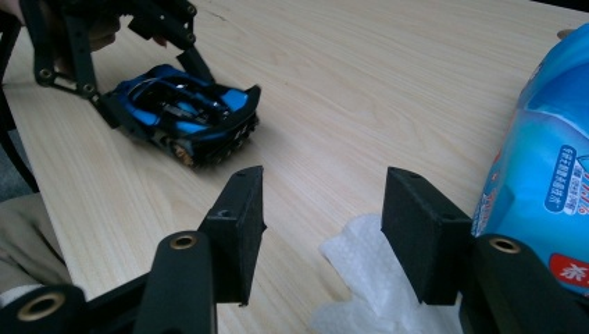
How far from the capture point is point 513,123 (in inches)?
7.31

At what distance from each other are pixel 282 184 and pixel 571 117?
0.532 feet

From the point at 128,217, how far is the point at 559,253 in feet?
0.740

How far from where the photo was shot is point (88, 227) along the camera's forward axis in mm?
194

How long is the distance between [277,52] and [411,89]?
156mm

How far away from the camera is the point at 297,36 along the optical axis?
14.64 inches

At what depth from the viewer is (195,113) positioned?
0.705 feet

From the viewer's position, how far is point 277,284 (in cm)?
16.4

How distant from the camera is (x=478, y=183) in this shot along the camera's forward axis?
0.204 meters

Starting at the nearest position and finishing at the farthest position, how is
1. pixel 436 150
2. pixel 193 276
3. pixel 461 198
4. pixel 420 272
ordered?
pixel 193 276 → pixel 420 272 → pixel 461 198 → pixel 436 150

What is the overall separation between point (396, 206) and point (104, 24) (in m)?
0.263

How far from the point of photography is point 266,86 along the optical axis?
29.7cm

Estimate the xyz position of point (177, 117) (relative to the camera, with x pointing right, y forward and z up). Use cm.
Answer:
(-8.2, 21.0, 3.4)

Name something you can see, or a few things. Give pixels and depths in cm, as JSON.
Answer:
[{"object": "wipe", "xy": [368, 267], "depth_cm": 15.6}]

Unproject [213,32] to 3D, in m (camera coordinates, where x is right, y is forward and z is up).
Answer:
(-0.105, 0.392, 0.174)

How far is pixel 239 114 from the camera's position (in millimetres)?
205

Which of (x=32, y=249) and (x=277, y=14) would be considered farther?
(x=277, y=14)

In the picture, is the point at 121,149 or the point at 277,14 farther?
the point at 277,14
